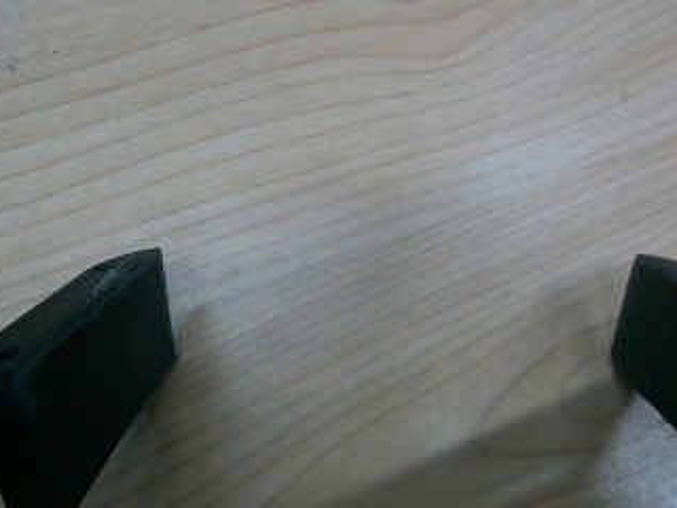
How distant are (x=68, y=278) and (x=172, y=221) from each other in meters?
0.03

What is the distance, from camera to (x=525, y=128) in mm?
120

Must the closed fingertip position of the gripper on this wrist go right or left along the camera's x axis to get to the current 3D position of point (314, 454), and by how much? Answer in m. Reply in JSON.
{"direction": "left", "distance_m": 0.017}

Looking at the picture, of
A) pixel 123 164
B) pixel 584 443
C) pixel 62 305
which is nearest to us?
pixel 62 305

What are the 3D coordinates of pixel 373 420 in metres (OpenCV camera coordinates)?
(0.007, 0.033, 0.091)

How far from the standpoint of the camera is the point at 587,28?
13.5 cm

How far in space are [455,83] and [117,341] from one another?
0.11m

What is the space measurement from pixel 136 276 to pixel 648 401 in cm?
9.3

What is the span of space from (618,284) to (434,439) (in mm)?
55

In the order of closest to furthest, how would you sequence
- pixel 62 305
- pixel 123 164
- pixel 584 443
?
pixel 62 305
pixel 584 443
pixel 123 164

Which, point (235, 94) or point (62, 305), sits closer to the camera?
point (62, 305)

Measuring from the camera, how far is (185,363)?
0.315 feet

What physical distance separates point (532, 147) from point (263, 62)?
0.08 meters

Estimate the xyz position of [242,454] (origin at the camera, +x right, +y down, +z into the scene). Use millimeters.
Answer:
(-18, 38, 88)

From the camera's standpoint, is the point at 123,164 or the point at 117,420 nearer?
the point at 117,420

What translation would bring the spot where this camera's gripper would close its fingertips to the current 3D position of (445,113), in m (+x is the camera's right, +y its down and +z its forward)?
(0.016, -0.045, 0.009)

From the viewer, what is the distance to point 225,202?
11.2 cm

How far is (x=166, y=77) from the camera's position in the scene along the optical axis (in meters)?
0.13

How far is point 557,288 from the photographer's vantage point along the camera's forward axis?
10.1 cm

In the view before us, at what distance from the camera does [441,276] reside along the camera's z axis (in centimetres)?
10.3

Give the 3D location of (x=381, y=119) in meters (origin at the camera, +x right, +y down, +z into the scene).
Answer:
(0.012, -0.036, 0.122)

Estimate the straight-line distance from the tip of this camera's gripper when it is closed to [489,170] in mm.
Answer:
39

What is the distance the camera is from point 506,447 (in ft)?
0.29

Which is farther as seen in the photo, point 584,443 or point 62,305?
point 584,443

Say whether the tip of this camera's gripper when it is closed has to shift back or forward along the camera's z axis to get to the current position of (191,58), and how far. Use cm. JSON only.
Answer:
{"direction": "forward", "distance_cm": 1.9}

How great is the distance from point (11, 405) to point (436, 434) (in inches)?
2.74

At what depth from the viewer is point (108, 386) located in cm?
6.9
